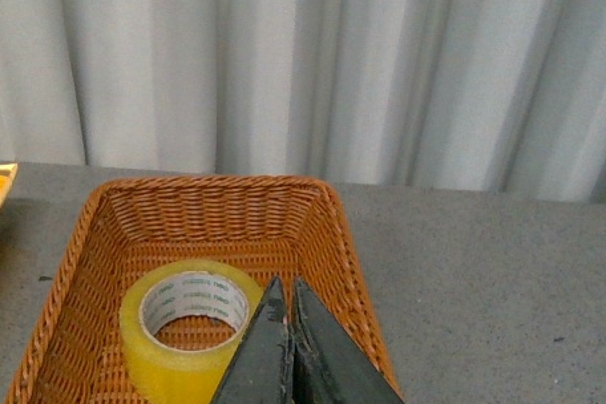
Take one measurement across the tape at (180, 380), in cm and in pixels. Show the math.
Real size: about 11.3 cm
Opposite edges: (144, 394), (211, 260)
Size in the image = sqrt((211 - 144)^2 + (394 - 260)^2) = 150 px
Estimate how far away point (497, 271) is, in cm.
53.0
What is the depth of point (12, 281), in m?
0.51
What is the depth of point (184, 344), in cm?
42.8
